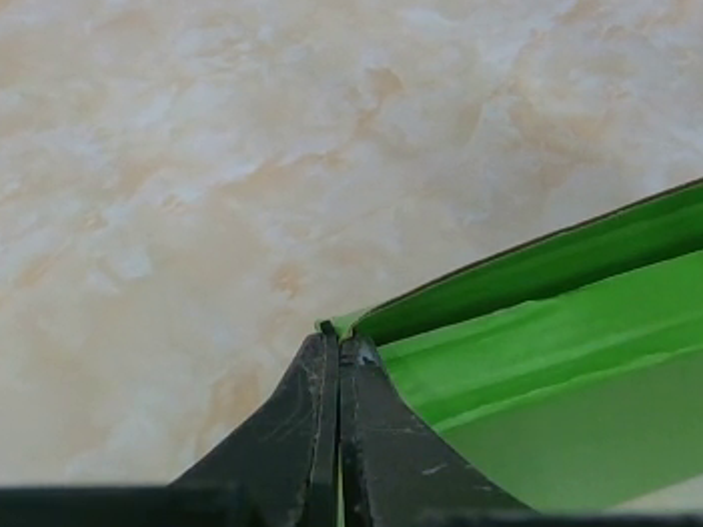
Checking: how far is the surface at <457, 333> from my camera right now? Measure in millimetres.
153 mm, roughly.
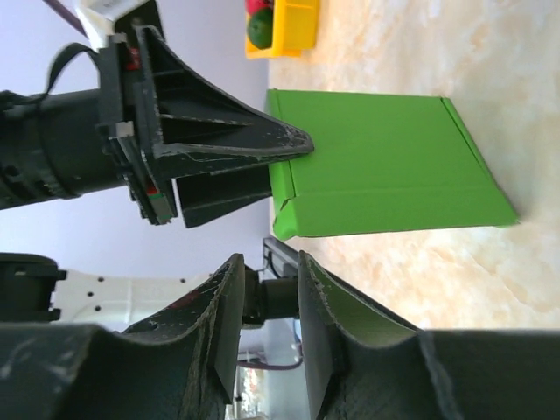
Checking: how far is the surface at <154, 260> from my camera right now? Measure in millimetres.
792 mm, roughly.
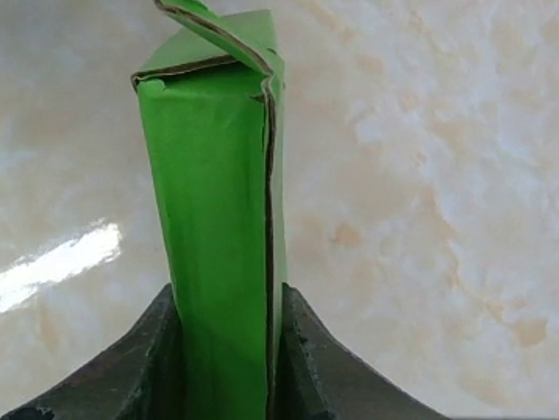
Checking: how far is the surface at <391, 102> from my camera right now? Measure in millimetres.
320 mm, roughly.
